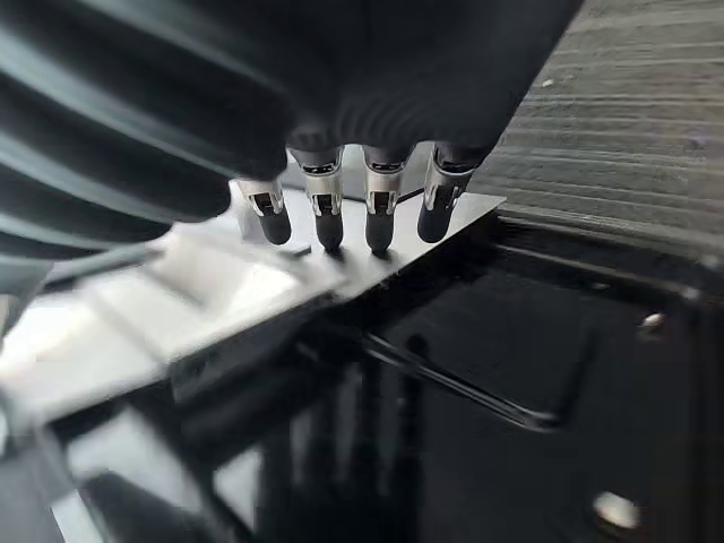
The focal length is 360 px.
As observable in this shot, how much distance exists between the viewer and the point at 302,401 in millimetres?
155

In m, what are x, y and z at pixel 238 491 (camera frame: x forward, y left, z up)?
(0.115, 0.034, -0.065)

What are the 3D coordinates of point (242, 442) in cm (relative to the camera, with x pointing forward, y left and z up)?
(13.1, 3.7, -5.6)

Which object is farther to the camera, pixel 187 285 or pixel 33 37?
pixel 187 285

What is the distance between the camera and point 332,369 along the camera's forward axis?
0.165m

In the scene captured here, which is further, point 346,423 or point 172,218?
point 346,423

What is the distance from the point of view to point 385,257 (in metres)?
0.148

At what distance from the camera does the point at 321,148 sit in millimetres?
80

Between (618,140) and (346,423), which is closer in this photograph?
(346,423)

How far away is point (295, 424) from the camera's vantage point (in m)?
0.147

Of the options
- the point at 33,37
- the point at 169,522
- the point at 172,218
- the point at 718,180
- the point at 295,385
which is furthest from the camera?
the point at 718,180

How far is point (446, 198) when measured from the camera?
12.2cm

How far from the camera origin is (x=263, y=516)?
11.0 cm

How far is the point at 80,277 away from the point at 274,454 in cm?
9.7

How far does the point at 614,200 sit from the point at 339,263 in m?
0.509

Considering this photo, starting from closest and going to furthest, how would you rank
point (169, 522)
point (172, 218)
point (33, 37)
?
point (33, 37), point (172, 218), point (169, 522)

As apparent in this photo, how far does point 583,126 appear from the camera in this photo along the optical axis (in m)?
0.473

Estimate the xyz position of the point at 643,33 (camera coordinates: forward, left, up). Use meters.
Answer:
(0.404, -0.344, 0.295)

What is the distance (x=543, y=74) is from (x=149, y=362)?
23.00 inches

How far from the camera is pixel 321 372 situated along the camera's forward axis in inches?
6.43

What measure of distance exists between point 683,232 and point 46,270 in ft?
2.054

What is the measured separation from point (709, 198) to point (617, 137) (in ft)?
0.418

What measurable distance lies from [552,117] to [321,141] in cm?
54.9
